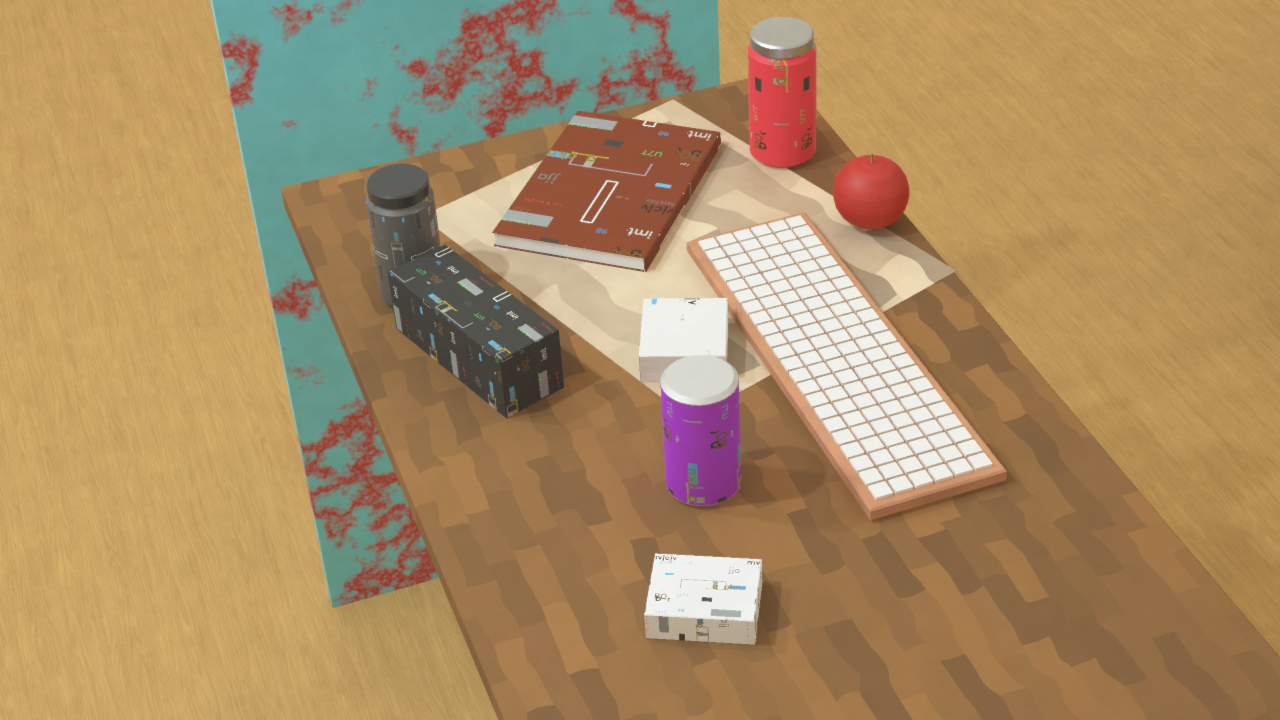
What distance separates the can located at [701, 430] from the camera? Round it. Don't use digits. -> One hundred seventy-four centimetres
Of the book located at [608, 191] and pixel [179, 467], which one is farther from the camera? -> Pixel [179, 467]
Estimate the distance that separates the book located at [608, 191] and the jar located at [782, 92]. Round it. Don't use digits. -> Twenty-one centimetres
Give me the range from the camera to pixel [666, 642]. Round it. Don't use digits. -> One hundred sixty-eight centimetres
